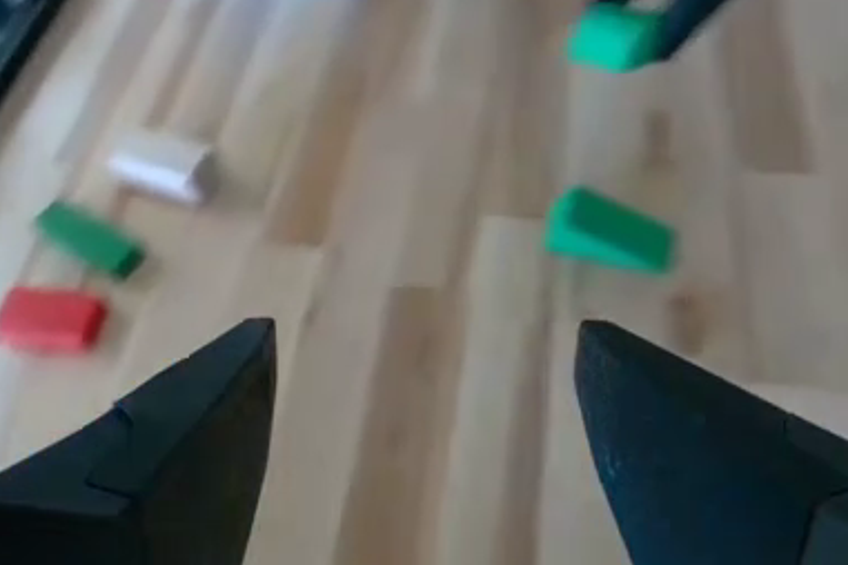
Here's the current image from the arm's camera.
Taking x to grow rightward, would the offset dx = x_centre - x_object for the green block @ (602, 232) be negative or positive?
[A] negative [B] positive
A
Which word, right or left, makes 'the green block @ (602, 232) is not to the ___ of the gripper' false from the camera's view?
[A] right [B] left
A
